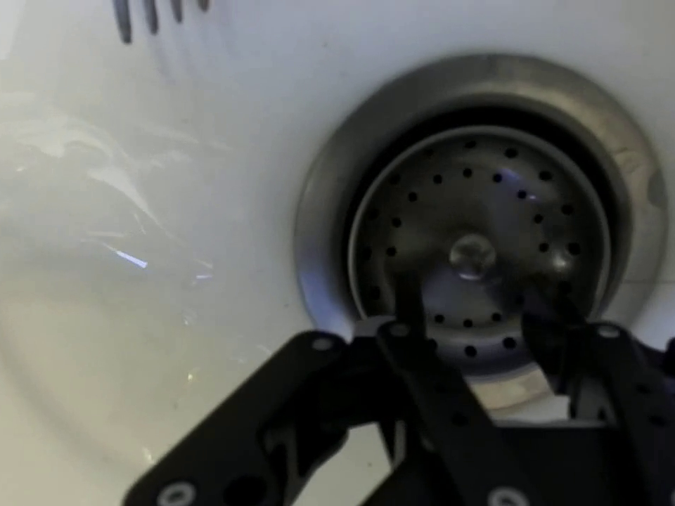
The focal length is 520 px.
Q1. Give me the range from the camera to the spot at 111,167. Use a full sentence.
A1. The range from the camera to the spot at 111,167 is 15.2 cm.

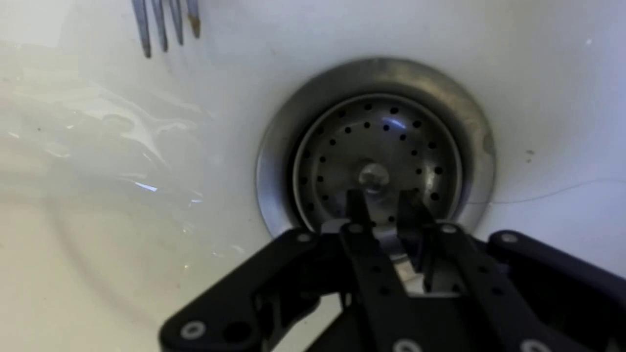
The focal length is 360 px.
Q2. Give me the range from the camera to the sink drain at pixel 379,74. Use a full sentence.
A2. The range from the camera to the sink drain at pixel 379,74 is 15.2 cm.

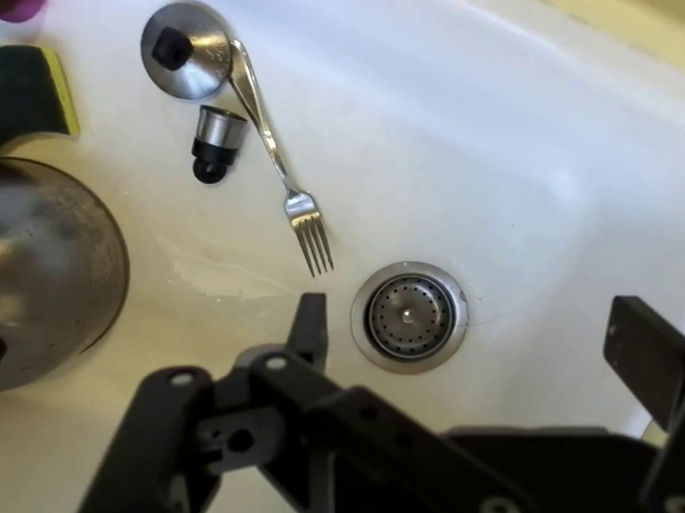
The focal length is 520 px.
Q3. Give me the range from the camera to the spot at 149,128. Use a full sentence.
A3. The range from the camera to the spot at 149,128 is 45.9 cm.

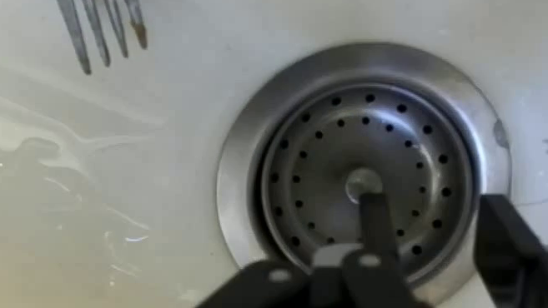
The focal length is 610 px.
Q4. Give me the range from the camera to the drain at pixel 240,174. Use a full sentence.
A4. The range from the camera to the drain at pixel 240,174 is 22.4 cm.

